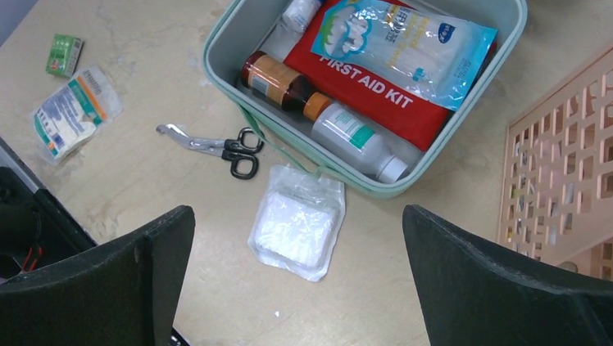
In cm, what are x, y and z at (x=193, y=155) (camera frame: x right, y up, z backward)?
(-14.0, 2.2, -44.0)

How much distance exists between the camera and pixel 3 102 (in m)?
0.515

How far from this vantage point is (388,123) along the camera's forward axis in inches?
14.77

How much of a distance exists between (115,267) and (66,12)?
1.947 ft

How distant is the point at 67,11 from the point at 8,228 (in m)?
0.325

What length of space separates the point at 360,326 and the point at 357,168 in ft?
0.544

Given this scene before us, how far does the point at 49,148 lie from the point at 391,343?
0.492 meters

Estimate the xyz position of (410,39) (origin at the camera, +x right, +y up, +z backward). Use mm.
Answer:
(108, 138, -368)

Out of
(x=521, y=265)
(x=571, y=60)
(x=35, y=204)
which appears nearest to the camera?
(x=521, y=265)

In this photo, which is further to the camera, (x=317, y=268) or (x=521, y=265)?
(x=317, y=268)

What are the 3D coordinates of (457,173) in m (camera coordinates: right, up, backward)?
(0.159, 0.000, -0.377)

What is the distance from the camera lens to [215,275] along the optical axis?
1.343ft

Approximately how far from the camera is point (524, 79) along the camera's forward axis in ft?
1.247

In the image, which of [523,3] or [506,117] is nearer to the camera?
[523,3]

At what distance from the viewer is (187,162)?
0.440m

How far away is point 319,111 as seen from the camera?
1.215ft

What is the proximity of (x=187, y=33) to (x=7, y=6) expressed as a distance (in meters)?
0.314

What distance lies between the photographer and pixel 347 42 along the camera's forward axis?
1.259ft

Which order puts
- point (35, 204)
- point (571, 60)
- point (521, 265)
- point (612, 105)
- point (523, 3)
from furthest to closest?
point (35, 204) > point (571, 60) > point (523, 3) > point (612, 105) > point (521, 265)

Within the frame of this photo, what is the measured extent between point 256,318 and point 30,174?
1.234 feet

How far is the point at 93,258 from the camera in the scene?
89 mm

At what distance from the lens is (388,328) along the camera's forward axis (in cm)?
36.5
